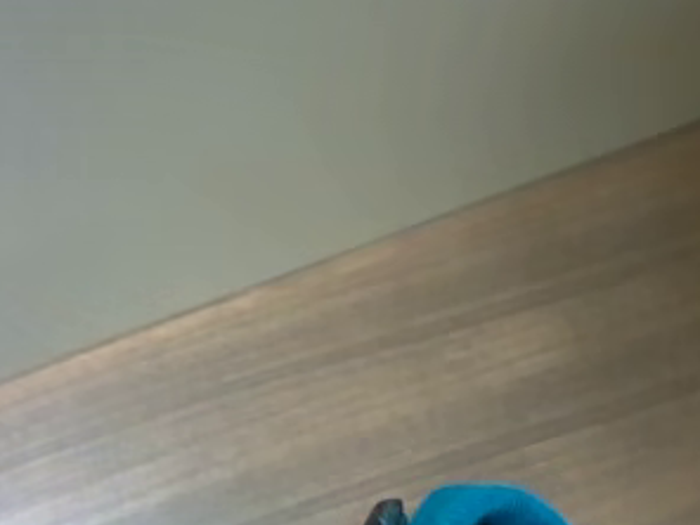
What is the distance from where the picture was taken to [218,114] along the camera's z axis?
1.889ft

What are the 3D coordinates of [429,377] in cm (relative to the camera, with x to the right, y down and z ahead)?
(6.9, 9.8, 65.2)

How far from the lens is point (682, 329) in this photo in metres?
0.611

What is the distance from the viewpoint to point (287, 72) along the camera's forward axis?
56.0 centimetres

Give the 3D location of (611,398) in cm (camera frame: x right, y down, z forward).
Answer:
(21.0, 10.9, 59.7)

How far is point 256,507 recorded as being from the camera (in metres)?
0.630

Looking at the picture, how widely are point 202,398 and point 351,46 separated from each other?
339 mm

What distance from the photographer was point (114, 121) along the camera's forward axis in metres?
0.558

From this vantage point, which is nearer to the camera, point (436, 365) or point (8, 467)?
point (436, 365)

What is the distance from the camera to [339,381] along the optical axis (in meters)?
0.674

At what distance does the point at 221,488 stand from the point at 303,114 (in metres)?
0.312

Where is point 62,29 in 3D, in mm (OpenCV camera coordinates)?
(-174, -143, 492)

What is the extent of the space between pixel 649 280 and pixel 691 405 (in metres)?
0.121

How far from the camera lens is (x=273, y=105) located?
58.2cm

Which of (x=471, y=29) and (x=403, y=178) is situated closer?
(x=471, y=29)

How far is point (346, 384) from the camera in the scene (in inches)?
26.40

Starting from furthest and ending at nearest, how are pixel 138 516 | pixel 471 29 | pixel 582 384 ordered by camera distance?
pixel 138 516, pixel 582 384, pixel 471 29

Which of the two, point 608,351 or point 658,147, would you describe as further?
point 658,147

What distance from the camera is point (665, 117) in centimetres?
71.2

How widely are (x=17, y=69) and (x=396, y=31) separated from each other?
250 mm

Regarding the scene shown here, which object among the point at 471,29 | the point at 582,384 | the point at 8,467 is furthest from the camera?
the point at 8,467

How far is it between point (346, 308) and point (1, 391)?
0.340m

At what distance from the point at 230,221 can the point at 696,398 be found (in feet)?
1.349
